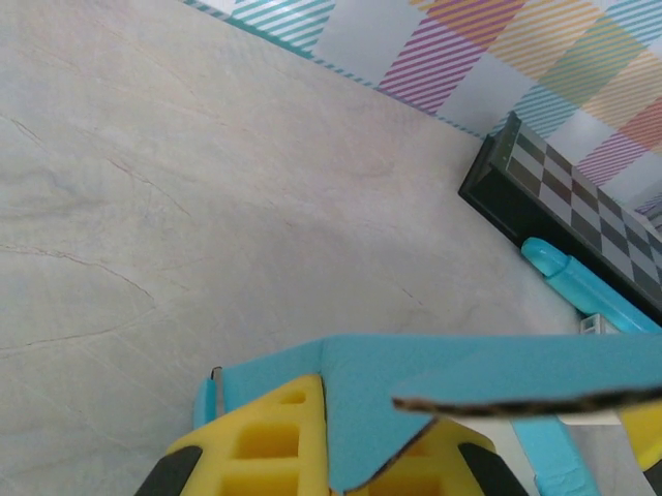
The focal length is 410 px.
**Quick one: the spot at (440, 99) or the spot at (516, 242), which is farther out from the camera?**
The spot at (440, 99)

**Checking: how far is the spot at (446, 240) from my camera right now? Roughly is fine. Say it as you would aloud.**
Thirty-three centimetres

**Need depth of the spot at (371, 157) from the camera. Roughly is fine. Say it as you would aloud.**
Thirty-five centimetres

